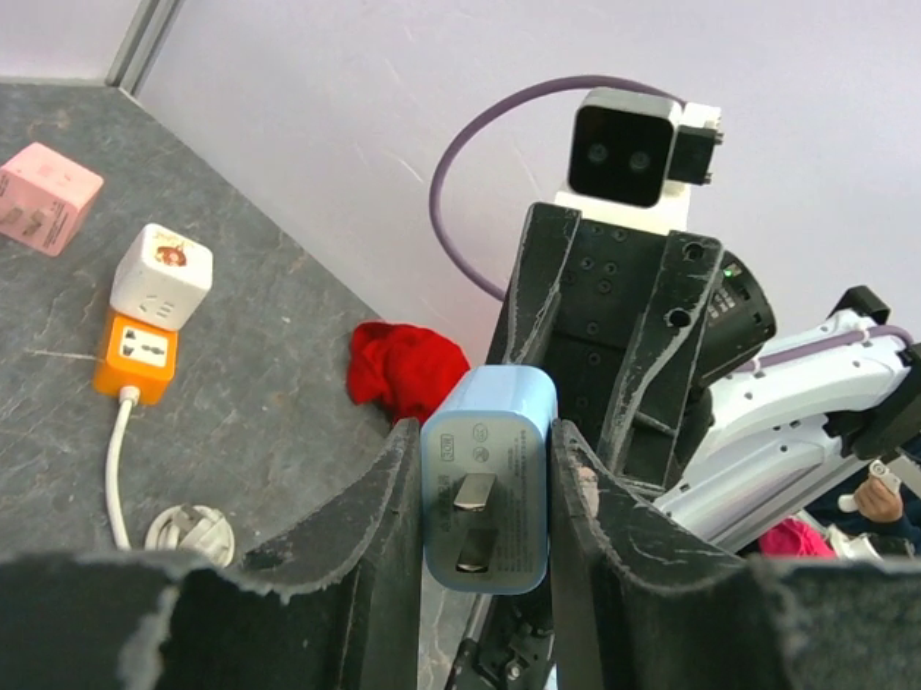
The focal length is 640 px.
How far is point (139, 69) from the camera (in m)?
0.814
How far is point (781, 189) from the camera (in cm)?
71.8
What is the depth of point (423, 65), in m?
0.748
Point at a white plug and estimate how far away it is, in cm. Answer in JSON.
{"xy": [164, 271], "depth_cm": 48.3}
